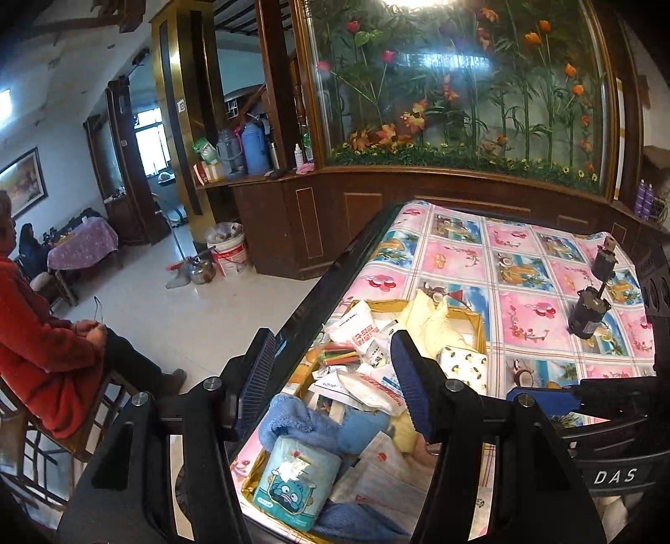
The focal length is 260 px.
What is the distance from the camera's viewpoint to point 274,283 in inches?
71.47

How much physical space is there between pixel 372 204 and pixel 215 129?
4.811 ft

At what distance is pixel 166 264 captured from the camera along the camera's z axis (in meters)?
2.361

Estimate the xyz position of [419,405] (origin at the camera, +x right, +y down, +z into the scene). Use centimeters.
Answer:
(2.9, 4.4, 7.4)

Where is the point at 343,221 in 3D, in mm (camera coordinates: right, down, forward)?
(70, -327, 1593)

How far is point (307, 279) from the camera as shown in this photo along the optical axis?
181.5 centimetres

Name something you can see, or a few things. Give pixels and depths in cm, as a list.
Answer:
- bucket [228,250]: 179.2 cm
- lemon-print tissue pack [462,364]: 21.2 cm
- teal cartoon tissue pack [292,480]: 14.8 cm
- cream fluffy cloth [436,322]: 28.2 cm
- yellow tray [476,322]: 29.8 cm
- blue towel [292,417]: 19.4 cm

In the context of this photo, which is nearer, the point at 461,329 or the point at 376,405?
the point at 376,405

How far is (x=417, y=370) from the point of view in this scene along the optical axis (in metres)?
0.085

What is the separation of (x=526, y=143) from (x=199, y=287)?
2460mm

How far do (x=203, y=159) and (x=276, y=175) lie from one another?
731 mm

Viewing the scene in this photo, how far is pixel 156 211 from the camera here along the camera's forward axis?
294.3 centimetres

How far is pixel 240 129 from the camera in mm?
1489

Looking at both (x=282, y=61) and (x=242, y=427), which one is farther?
(x=282, y=61)

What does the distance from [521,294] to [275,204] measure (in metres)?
1.431

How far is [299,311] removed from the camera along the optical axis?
422 mm

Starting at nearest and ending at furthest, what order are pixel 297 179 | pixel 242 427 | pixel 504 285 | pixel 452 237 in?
pixel 242 427 → pixel 504 285 → pixel 452 237 → pixel 297 179

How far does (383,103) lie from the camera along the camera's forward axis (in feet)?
3.792
